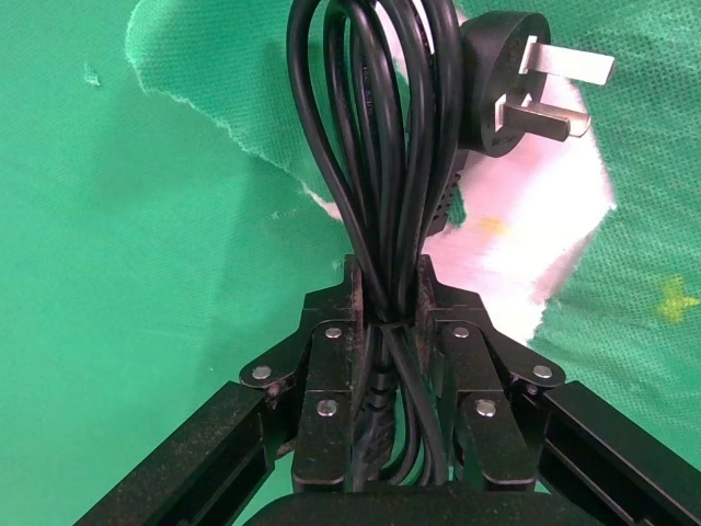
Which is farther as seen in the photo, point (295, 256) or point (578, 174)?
point (295, 256)

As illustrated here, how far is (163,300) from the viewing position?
207 mm

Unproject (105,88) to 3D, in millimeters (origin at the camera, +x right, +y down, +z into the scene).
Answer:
(-90, -64, 177)

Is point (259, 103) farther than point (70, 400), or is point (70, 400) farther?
point (70, 400)

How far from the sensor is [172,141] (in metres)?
0.177

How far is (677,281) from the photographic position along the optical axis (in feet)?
0.475

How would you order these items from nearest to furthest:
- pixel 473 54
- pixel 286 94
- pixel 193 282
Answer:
pixel 473 54 < pixel 286 94 < pixel 193 282

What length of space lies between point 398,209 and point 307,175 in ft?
0.143

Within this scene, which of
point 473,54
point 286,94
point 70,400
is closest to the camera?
point 473,54

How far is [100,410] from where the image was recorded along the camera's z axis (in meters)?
0.246

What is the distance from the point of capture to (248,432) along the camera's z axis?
96 millimetres

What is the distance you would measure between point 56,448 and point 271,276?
18.7 centimetres

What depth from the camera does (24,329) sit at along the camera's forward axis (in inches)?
9.36

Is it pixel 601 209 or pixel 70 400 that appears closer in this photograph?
pixel 601 209

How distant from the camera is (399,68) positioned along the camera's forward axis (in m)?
0.135

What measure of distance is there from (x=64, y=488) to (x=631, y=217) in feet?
1.072

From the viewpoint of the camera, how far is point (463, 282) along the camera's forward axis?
16.4 centimetres

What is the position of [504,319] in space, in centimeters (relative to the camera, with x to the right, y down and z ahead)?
(5.4, 2.0, 16.5)

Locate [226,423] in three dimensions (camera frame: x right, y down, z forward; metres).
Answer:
(-0.024, 0.031, 0.093)

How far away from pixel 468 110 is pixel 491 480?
88 mm

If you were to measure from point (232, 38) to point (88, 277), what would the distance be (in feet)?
0.424

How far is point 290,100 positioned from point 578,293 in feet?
0.373

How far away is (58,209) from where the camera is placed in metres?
0.204
